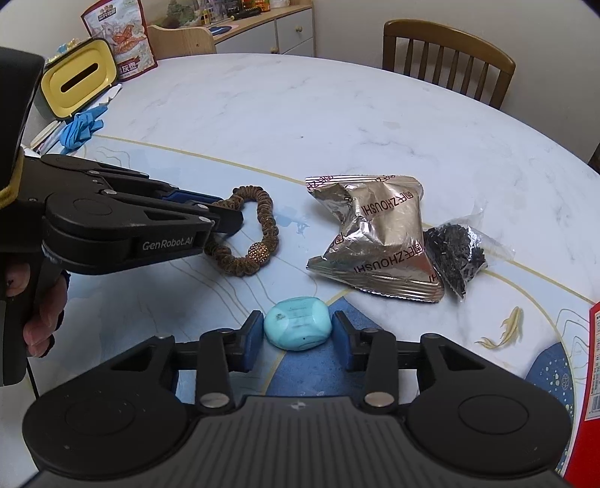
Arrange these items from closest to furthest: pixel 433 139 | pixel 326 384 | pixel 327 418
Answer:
pixel 327 418
pixel 326 384
pixel 433 139

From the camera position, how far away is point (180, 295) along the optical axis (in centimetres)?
18.1

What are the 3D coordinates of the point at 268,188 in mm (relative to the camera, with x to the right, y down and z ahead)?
(-25, -52, 228)

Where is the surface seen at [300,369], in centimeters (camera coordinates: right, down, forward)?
(0.1, 6.7, 15.1)

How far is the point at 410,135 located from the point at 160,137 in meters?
0.288

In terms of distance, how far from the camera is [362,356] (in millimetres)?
89

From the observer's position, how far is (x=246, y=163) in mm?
247

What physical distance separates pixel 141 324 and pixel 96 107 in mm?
441

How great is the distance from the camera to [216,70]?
39.8cm

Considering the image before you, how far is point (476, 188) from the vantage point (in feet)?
0.719

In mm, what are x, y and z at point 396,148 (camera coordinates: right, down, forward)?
(96, -100, 249)

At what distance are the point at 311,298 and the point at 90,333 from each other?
17.4cm

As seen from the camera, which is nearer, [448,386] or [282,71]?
[448,386]

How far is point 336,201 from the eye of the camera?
0.178m

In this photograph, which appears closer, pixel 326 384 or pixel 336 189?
pixel 326 384

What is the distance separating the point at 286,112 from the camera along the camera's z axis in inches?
11.54

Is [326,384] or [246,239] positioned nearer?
[326,384]

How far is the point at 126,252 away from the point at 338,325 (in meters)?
0.089

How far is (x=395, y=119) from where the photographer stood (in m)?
0.279

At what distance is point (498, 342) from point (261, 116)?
31.6cm

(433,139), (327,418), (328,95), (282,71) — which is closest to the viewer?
(327,418)

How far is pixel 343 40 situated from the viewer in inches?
31.12

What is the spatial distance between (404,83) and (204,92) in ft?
0.950
